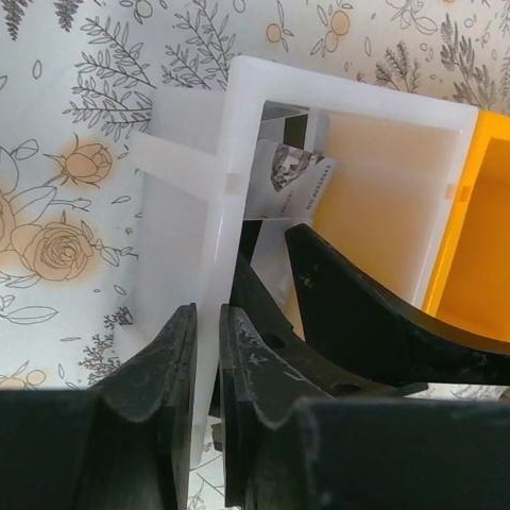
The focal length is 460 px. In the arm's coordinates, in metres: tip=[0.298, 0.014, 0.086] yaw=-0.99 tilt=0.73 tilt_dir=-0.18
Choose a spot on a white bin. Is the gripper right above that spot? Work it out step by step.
White bin: at (193, 153)
Spot straight below the gripper: (123, 249)
Offset right in the image ≈ 0.005 m
Offset up in the image ≈ 0.051 m
Image right, in the arm's axes = (cos(yaw), sin(yaw)) = (cos(-0.99), sin(-0.99)) = (0.549, -0.836)
Image up, in the arm's axes = (-sin(yaw), cos(yaw)) = (0.836, 0.549)
Move = offset right × image right + offset up × image up = 0.005 × (0.549, -0.836) + 0.051 × (0.836, 0.549) = (0.045, 0.024) m
Target = tip + move = (0.298, 0.014) + (0.045, 0.024) = (0.343, 0.038) m
Distance to move = √(0.045² + 0.024²) = 0.051 m
Lined up (within 0.02 m)? 0.051 ≥ 0.02, so no
